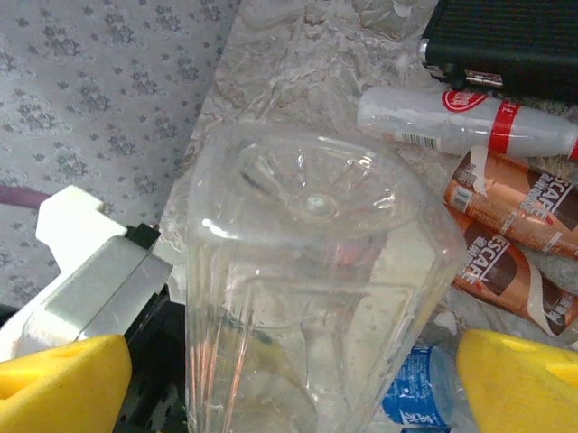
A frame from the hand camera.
The left/right displacement of the white bottle at (450,122) relative to the tool tip is 6 inches right.
In this image, the red label at (456,101) sits on the gripper's right.
From where the picture was taken, the white bottle at (450,122) is about 12 inches away.
Depth-wise, along the approach, the red label at (456,101) lies in front of the fingers by 10 inches.
